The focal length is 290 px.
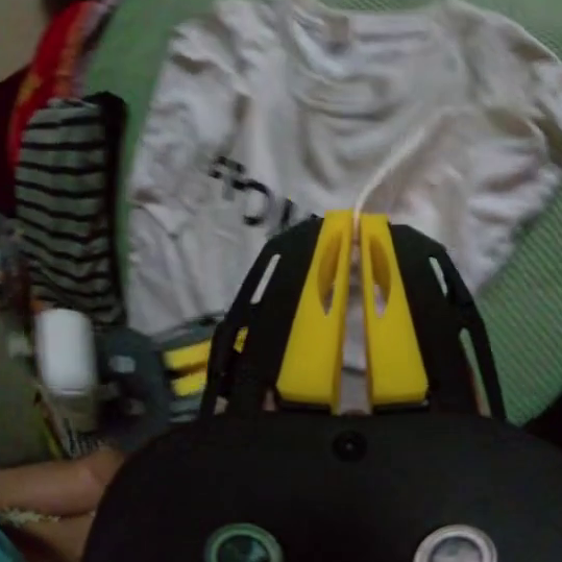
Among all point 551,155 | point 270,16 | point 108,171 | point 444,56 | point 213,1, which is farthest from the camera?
point 108,171

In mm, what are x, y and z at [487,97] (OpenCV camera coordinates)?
(187, -169, 187)

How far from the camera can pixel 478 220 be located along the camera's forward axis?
8.32 inches

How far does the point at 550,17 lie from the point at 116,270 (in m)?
0.83

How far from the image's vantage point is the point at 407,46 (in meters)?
0.22

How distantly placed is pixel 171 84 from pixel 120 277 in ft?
1.31

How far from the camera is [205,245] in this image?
1.428ft

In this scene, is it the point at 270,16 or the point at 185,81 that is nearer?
the point at 270,16

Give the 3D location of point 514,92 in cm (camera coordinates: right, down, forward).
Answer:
(21.1, -17.3, 17.1)

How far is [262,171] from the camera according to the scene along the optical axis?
35.0 cm

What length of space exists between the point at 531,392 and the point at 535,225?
0.567ft

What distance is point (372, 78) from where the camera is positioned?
24.7cm

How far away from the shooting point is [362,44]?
246 mm

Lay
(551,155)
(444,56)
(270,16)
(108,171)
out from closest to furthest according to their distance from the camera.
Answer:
(551,155), (444,56), (270,16), (108,171)

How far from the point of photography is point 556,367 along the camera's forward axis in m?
0.20

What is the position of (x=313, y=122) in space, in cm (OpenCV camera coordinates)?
(3.0, -17.8, 29.7)

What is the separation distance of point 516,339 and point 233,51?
1.672 ft

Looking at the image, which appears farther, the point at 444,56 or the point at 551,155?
the point at 444,56

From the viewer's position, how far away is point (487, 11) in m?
0.16

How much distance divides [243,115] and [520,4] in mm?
373

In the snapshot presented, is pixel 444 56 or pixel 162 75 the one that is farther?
pixel 162 75

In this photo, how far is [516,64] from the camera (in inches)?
6.34

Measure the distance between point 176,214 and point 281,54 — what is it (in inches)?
11.23
